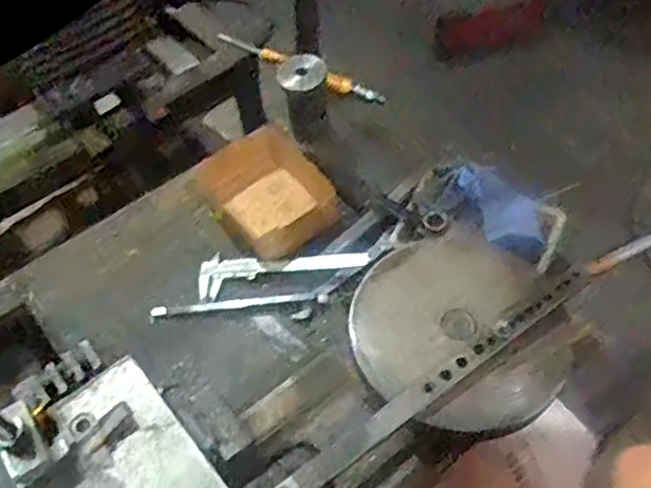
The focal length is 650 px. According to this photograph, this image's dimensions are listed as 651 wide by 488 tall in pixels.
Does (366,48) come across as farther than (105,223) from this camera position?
Yes

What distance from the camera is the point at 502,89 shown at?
2.981 ft

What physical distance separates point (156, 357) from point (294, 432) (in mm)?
231

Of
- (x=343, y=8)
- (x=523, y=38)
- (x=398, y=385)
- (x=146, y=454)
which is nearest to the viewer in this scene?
(x=146, y=454)

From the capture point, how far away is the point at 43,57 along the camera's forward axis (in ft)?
3.197

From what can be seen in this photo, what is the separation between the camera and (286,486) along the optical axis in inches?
19.23

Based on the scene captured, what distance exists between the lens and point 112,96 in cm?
101.0

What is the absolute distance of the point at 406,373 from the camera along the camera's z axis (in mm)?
542

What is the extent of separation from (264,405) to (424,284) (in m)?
0.180

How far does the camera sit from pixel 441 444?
1.733 feet

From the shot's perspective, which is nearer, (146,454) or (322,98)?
(146,454)

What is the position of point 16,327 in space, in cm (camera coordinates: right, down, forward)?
(-36.4, 9.9, 77.0)

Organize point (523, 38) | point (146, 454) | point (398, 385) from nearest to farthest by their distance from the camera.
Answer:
point (146, 454), point (398, 385), point (523, 38)

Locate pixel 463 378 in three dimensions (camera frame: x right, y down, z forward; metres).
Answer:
(0.113, 0.110, 0.534)

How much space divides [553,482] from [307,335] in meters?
0.296

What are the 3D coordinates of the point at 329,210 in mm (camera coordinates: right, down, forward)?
(5, -41, 804)

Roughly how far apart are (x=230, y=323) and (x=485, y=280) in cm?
29.6

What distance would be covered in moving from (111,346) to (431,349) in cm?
38.8

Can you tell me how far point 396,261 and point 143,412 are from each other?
0.262 meters

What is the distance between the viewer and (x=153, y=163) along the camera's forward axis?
1.047 meters

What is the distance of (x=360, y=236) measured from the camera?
791mm

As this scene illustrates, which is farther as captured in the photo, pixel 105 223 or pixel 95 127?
pixel 95 127

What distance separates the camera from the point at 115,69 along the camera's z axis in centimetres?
100.0
